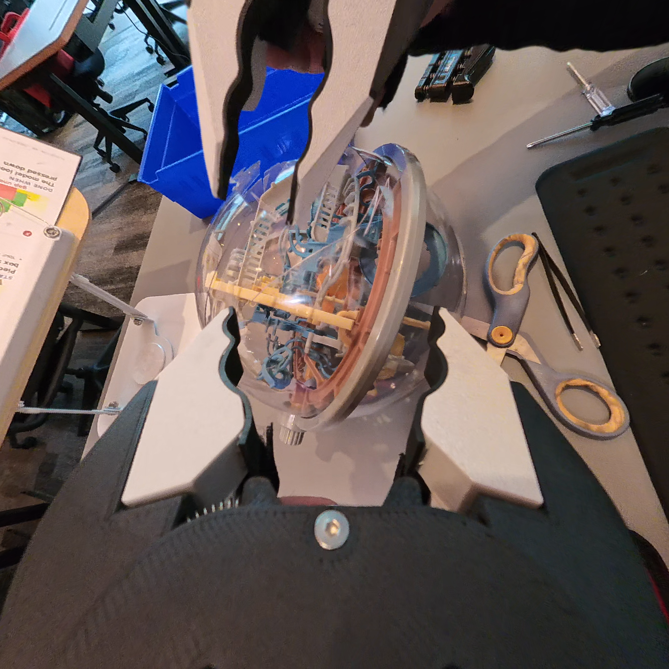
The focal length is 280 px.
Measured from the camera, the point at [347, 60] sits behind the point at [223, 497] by 0.04 metres.
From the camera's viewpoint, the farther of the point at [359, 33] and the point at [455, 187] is the point at [455, 187].
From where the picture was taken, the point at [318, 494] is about 0.28 metres away.
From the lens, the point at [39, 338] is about 0.27 metres away.
